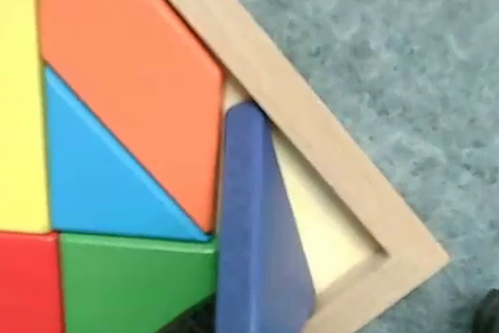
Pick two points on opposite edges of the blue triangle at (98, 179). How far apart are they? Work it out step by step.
Actual span ≈ 2.3 cm
Edges: (53, 222), (128, 152)
Apparent span = √((128 - 53)² + (222 - 152)²) = 103 px
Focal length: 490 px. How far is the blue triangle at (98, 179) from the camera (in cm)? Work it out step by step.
Distance = focal length × actual span / apparent span = 490 × 2.3 / 103 = 10.9 cm
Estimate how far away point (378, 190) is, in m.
0.10
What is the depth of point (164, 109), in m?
0.10
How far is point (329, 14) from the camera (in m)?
0.10
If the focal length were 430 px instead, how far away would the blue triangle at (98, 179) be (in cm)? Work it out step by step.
Distance = focal length × actual span / apparent span = 430 × 2.3 / 103 = 9.6 cm
